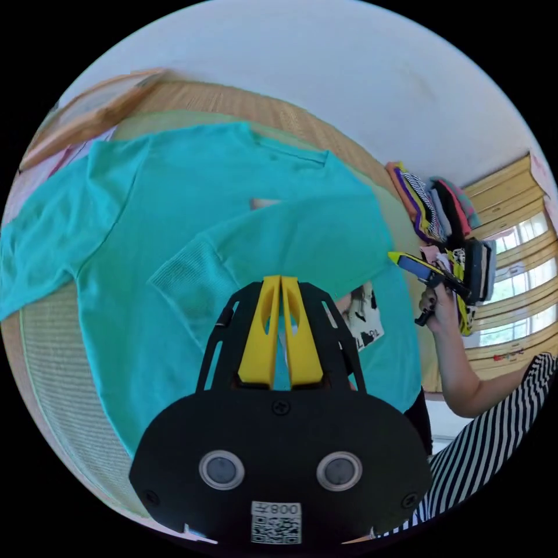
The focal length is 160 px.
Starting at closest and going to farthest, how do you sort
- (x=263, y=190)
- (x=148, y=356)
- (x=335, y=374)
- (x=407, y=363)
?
(x=335, y=374) < (x=148, y=356) < (x=263, y=190) < (x=407, y=363)

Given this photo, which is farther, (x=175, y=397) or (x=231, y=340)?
(x=175, y=397)

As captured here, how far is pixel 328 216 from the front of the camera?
12.52 inches

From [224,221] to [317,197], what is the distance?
21.3 cm

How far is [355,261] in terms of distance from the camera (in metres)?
0.329

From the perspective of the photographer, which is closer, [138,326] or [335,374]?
[335,374]

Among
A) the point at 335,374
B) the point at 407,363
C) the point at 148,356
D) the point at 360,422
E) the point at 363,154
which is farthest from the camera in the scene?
the point at 363,154

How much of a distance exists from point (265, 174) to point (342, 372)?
0.323m

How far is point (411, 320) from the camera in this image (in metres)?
0.412

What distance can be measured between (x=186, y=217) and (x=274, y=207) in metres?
0.138

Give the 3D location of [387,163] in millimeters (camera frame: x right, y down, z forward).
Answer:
(691, -789, 746)

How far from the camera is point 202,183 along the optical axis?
20.3cm

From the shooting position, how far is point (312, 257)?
0.272 meters

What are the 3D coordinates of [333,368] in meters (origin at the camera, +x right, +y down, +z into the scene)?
(0.023, 0.036, 0.064)

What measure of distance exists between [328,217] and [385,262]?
0.725 feet

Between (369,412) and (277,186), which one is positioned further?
(277,186)

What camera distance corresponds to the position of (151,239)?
0.158 metres

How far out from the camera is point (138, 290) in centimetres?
14.7

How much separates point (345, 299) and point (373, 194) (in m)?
0.405

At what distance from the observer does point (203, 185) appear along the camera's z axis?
0.668ft

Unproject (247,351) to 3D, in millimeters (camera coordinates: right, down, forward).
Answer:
(-16, 31, 72)

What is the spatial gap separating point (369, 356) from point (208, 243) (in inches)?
14.24

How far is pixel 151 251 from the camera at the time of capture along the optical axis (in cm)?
15.7
